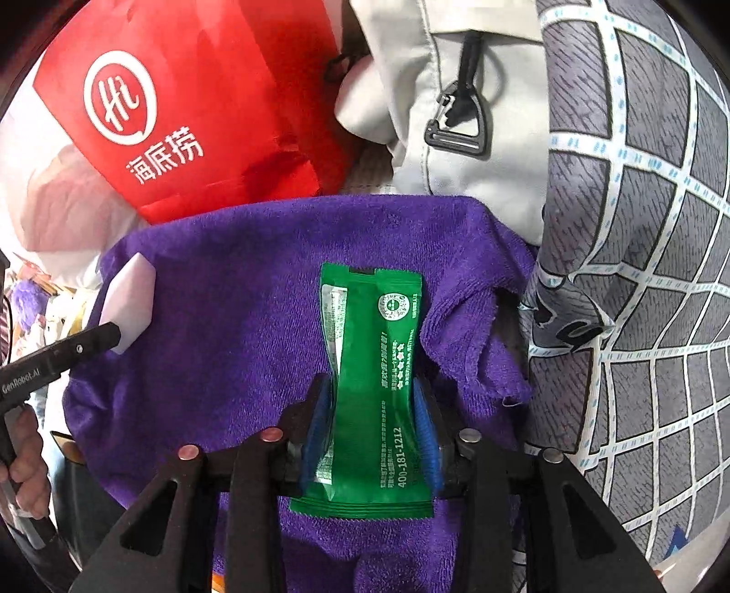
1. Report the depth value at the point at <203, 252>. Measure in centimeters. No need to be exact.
19
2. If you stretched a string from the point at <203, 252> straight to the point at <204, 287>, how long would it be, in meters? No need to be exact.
0.03
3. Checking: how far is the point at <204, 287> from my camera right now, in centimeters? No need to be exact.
18
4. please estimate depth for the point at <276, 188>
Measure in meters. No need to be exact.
0.17
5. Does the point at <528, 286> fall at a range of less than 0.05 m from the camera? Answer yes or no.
no
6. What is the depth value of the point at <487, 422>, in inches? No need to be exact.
3
